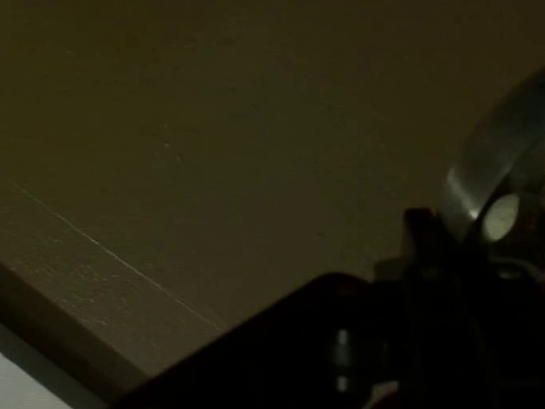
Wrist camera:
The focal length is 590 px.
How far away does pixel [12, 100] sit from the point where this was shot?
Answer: 22.2 inches.
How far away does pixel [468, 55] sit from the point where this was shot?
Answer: 18.8 inches.
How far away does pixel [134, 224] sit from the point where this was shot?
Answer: 20.4 inches.
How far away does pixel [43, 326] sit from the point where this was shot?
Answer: 20.5 inches.
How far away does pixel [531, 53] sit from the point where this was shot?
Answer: 18.4 inches.
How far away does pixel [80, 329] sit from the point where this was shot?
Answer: 20.2 inches.
